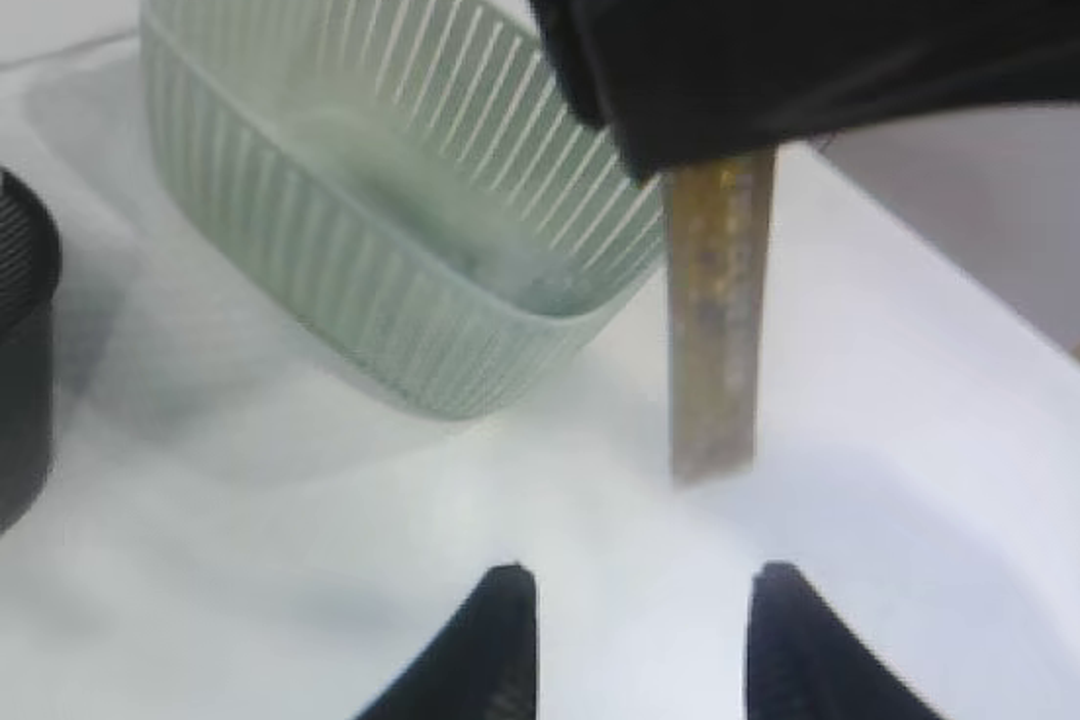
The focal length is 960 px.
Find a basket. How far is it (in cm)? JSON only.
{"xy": [372, 272], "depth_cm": 35.0}
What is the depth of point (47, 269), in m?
0.251
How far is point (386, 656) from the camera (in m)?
0.339
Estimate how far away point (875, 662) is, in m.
0.093
